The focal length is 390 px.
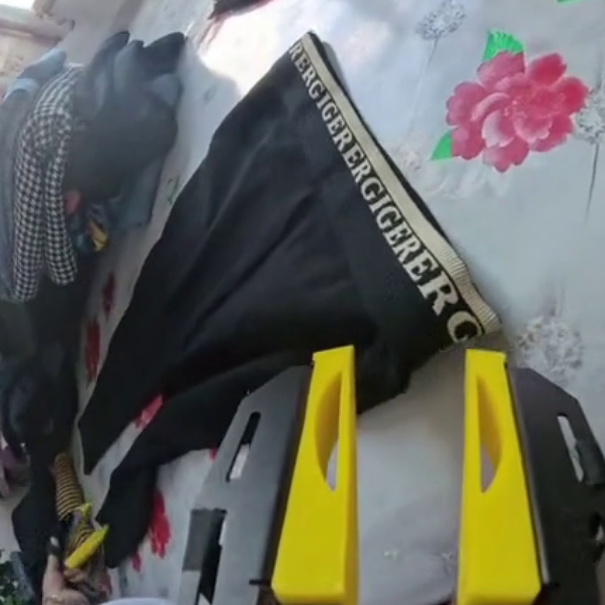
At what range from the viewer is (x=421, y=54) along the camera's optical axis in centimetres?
25.7

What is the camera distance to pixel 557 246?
168mm

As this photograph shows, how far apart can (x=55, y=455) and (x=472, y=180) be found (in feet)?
4.336

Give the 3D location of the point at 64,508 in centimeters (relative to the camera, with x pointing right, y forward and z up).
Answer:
(-67.0, 88.3, -51.1)

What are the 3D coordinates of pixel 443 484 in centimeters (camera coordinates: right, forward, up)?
(7.8, 19.6, -10.2)

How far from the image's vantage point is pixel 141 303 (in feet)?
1.890

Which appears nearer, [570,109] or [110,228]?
[570,109]

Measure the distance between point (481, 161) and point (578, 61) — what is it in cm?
8.7

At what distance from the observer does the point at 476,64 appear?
8.71 inches

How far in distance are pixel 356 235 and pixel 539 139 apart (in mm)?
130

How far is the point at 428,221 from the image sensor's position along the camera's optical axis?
9.02 inches

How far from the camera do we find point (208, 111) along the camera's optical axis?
1.694 feet

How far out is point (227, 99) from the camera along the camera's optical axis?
1.578 ft

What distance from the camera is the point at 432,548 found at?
0.194 m

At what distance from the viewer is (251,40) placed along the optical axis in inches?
18.65

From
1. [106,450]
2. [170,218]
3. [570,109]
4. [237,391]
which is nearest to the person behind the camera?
[570,109]

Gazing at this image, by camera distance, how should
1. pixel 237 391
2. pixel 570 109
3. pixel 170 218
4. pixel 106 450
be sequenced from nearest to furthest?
pixel 570 109 < pixel 237 391 < pixel 170 218 < pixel 106 450

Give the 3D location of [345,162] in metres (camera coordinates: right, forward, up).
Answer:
(0.029, 0.293, 0.106)

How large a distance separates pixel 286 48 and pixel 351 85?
0.149 metres

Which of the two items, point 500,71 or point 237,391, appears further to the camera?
point 237,391

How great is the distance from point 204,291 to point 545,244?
33.7 cm

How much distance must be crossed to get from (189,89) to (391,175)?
0.500 meters

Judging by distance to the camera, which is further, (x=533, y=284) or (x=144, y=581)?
(x=144, y=581)
